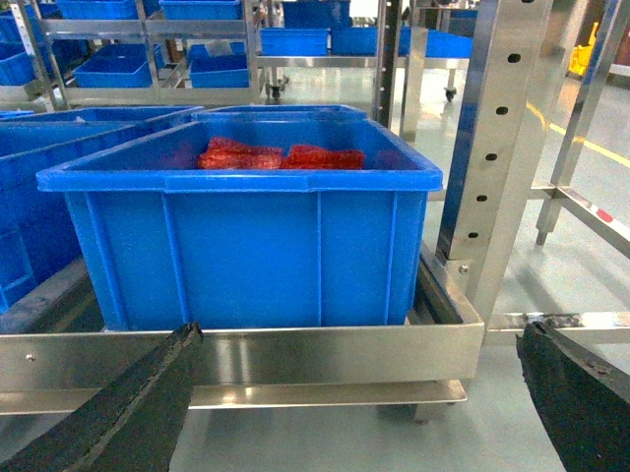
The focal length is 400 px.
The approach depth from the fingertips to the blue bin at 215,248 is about 23.5 cm.
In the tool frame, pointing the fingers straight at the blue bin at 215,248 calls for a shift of 11.1 cm left and 11.5 cm down.
